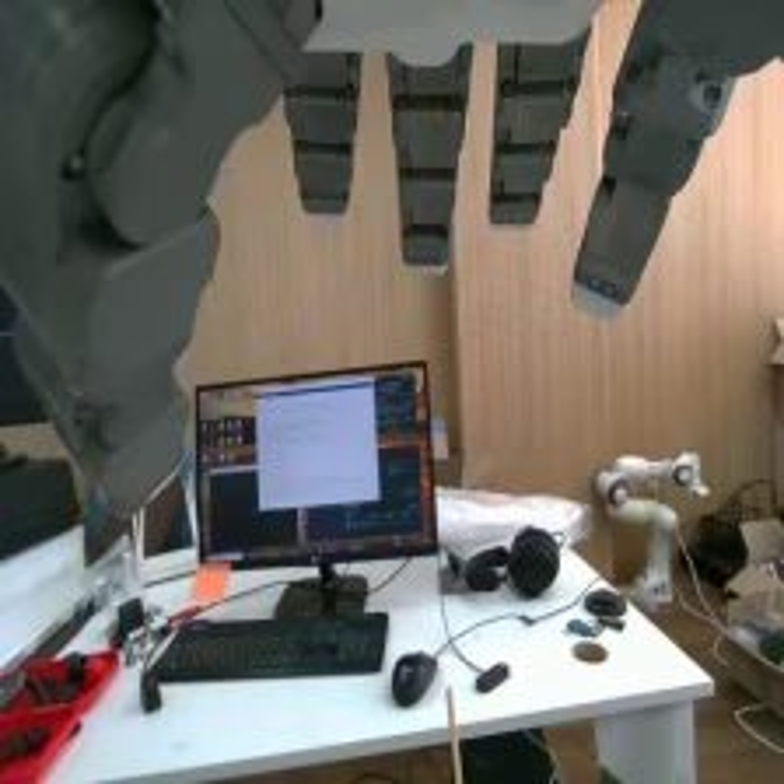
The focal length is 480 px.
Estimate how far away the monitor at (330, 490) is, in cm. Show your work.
Actual size ~ 52.1 cm
Opposite edges: (201, 498), (432, 485)
Apparent size = sqrt((432 - 201)**2 + (498 - 485)**2) = 231 px
Depth = focal length * actual size / apparent size = 480 * 52.1 / 231 = 108.3 cm
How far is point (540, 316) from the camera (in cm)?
256.9
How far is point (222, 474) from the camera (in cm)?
108.4
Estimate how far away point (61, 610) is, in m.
1.168
